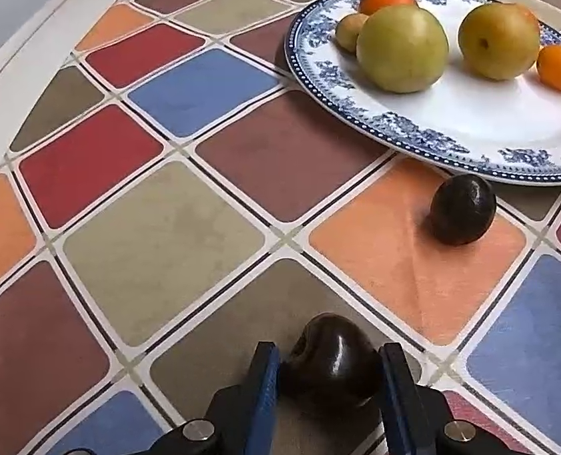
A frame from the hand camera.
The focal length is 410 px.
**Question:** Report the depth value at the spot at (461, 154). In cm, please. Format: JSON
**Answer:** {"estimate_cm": 16.4}

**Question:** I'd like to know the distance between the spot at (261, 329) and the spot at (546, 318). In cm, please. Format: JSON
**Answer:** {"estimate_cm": 10.8}

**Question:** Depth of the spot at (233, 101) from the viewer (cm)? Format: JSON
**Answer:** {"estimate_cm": 21.1}

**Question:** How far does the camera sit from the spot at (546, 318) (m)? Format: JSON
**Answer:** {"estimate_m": 0.129}

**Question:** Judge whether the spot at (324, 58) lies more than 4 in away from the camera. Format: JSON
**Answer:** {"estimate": true}

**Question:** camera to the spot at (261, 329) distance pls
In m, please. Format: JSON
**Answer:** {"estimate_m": 0.137}

